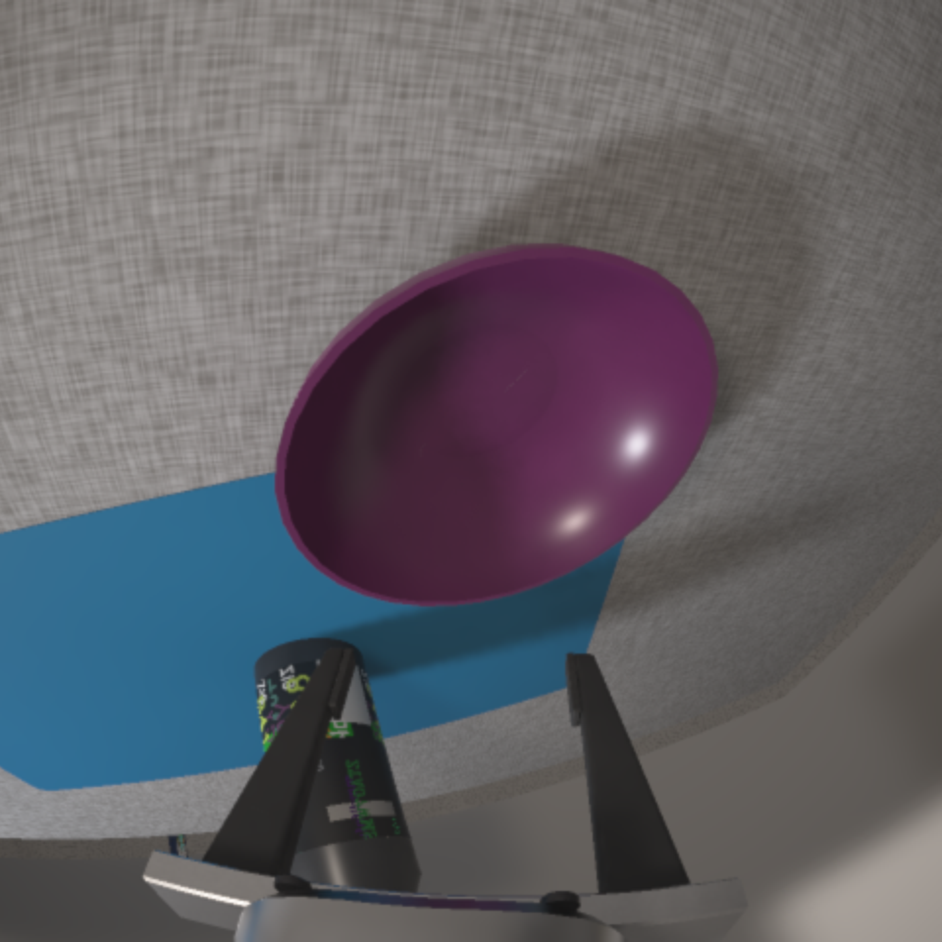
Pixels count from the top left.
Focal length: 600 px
the bottle L/R of the jaws - Left
closest to claw, the surface at [660, 230] or the bowl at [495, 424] - The bowl
TCP move to the surface at [50, 415] (L/R, U/D, F/B) - Left by 15.5 centimeters, up by 3.4 centimeters and forward by 6.9 centimeters
the surface at [381, 564] L/R of the jaws - Left
